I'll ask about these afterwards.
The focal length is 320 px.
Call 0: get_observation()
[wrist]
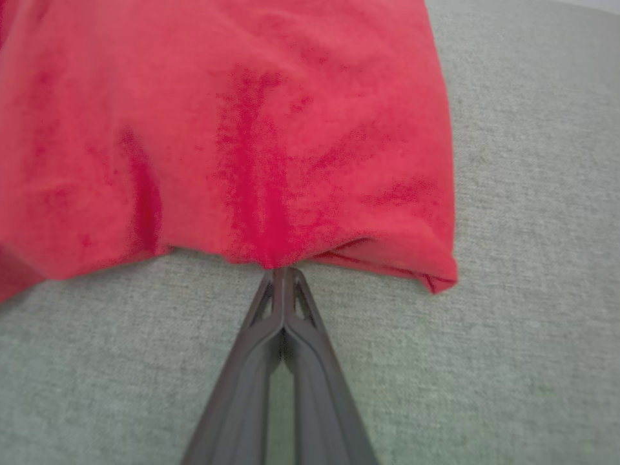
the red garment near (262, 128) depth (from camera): 10.2 cm
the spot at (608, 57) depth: 18.2 cm
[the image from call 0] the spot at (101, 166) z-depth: 9.2 cm
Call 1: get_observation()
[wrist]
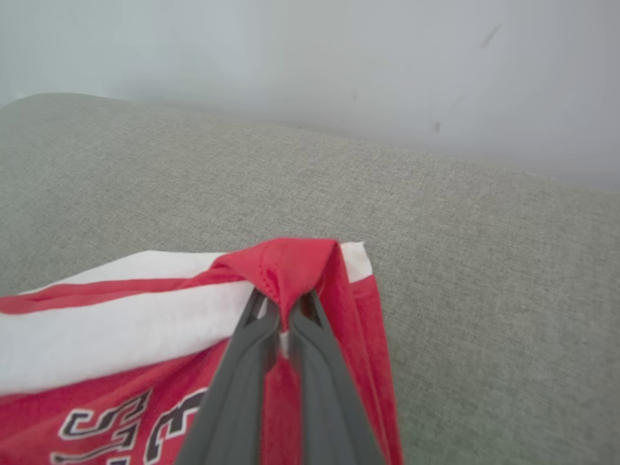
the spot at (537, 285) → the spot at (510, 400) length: 5.3 cm
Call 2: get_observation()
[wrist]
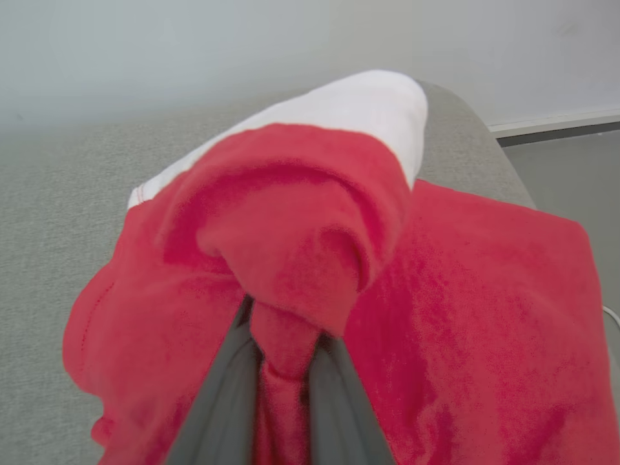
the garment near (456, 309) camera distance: 18.5 cm
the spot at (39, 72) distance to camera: 33.3 cm
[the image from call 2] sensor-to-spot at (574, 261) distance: 21.7 cm
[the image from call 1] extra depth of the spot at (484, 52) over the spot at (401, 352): 12.2 cm
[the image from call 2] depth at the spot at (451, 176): 26.6 cm
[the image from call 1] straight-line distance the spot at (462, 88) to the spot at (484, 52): 3.4 cm
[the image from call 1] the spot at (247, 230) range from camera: 17.8 cm
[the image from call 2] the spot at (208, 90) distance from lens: 40.1 cm
